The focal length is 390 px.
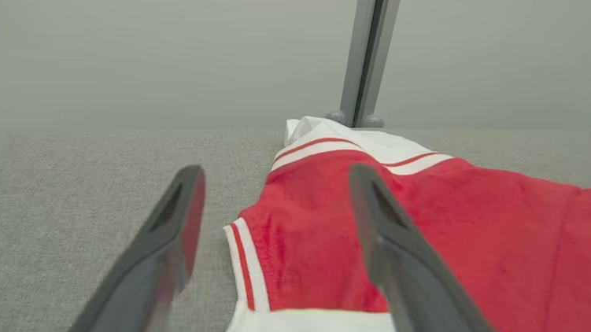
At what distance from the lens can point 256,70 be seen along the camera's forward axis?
65.5 centimetres

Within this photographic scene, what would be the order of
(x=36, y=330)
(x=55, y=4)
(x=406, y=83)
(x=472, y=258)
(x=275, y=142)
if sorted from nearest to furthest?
(x=36, y=330), (x=472, y=258), (x=275, y=142), (x=55, y=4), (x=406, y=83)

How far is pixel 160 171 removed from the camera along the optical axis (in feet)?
0.97

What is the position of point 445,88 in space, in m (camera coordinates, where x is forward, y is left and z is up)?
(0.702, -0.273, 0.141)

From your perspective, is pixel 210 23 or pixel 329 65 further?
pixel 329 65

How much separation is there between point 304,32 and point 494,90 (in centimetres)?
37.3

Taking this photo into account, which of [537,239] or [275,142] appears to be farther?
[275,142]

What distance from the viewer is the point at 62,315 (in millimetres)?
183

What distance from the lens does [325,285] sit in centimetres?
19.7

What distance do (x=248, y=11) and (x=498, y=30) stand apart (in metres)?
0.42

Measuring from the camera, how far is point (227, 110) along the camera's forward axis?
690 mm

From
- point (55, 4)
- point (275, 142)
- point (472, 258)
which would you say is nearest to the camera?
point (472, 258)

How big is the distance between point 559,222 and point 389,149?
4.62 inches

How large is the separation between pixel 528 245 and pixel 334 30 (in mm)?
496

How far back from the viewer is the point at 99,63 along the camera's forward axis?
614mm

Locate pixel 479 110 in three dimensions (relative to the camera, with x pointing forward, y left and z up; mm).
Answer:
(734, -349, 106)

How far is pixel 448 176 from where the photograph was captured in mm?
260

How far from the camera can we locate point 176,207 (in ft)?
0.29

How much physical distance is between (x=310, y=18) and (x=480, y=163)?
39.1 centimetres

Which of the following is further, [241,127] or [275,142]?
[241,127]

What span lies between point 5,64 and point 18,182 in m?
0.46

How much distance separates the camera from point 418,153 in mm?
295

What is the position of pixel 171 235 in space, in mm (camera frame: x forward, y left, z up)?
(80, 26, -15)
